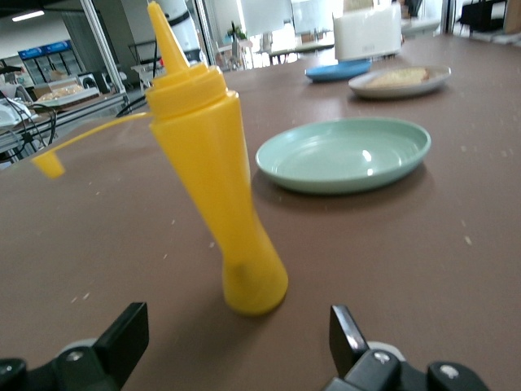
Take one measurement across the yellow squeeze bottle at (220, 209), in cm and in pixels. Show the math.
Physical span ≈ 16.7 cm
Endpoints: (172, 32), (249, 314)
Span in pixels = √((249 − 172)² + (314 − 32)²) = 292 px
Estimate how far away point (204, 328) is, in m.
0.203
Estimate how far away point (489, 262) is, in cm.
20.6
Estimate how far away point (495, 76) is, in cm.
61.8
